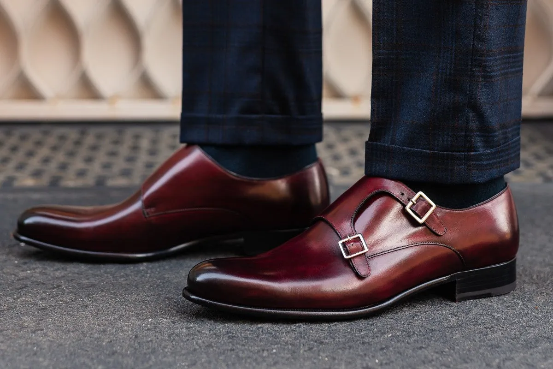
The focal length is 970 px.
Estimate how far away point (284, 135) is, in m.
0.96
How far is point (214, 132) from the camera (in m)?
0.95
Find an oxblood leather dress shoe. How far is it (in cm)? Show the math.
Pixel: (371, 257)
Edge pixels: (183, 293), (517, 229)
Size in the image = √((517 − 183)² + (293 − 229)²) = 340 px
True size ≈ 29.0 cm
Distance from the camera = focal length × true size ÷ size in the image = 970 × 29.0 ÷ 340 = 82.7 cm
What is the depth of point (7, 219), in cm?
110.5
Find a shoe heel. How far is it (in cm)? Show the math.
Pixel: (486, 282)
Edge pixels: (454, 290), (516, 273)
Size in the image = √((516 − 454)² + (290 − 273)²) = 64 px
True size ≈ 5.7 cm
Distance from the camera = focal length × true size ÷ size in the image = 970 × 5.7 ÷ 64 = 86.4 cm
